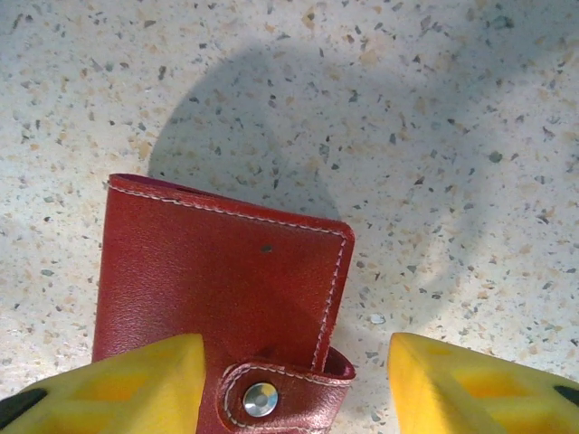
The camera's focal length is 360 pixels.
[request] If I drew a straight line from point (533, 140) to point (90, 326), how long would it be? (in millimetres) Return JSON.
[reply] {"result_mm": 161}
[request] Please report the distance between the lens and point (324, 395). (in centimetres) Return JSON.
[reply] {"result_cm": 10.4}
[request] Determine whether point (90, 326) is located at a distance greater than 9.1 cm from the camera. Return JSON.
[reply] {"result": true}
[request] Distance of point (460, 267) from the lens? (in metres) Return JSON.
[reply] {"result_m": 0.113}
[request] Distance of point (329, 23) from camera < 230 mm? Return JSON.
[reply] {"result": true}
